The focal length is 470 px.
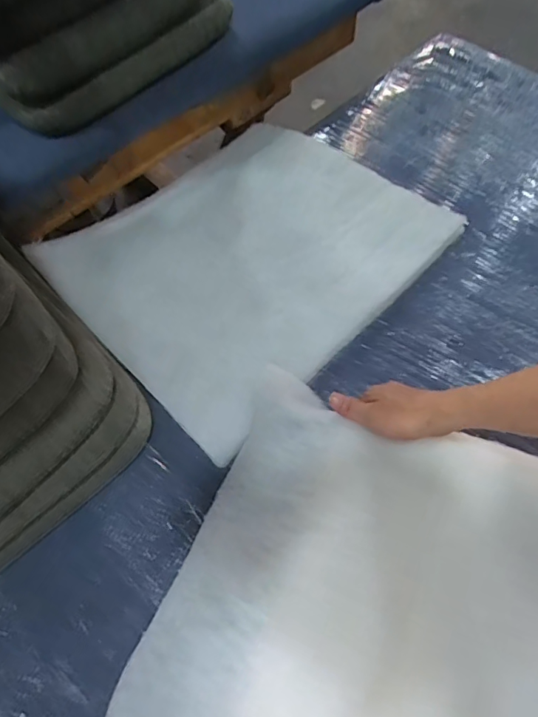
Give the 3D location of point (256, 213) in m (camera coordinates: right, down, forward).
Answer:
(-0.021, -0.250, 0.811)

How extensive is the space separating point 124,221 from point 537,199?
0.73 m

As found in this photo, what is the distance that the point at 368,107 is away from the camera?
3.104 feet

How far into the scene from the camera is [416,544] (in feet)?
1.64

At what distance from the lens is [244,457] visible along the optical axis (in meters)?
0.60

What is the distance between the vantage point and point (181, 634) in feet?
1.68

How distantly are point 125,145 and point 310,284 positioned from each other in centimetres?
41.9

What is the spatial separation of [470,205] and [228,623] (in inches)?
29.01

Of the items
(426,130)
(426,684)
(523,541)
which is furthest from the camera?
(426,130)

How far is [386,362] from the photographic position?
694 millimetres

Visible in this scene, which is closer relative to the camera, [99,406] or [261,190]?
[99,406]

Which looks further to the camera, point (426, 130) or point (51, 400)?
point (426, 130)

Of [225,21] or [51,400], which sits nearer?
[51,400]

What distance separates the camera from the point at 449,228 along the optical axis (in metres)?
0.78

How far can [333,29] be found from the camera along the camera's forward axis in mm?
1052

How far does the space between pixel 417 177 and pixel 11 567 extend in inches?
34.56

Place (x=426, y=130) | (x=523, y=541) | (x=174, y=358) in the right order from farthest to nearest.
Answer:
(x=426, y=130)
(x=174, y=358)
(x=523, y=541)

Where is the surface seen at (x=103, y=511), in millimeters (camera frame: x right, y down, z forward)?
(-214, 198, 606)

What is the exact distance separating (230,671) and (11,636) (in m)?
0.27

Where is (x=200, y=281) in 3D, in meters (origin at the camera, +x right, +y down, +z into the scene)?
(-0.108, -0.121, 0.744)

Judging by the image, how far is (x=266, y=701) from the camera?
44.2cm

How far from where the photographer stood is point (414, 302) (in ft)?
2.40

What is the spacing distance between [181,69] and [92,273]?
0.40 m
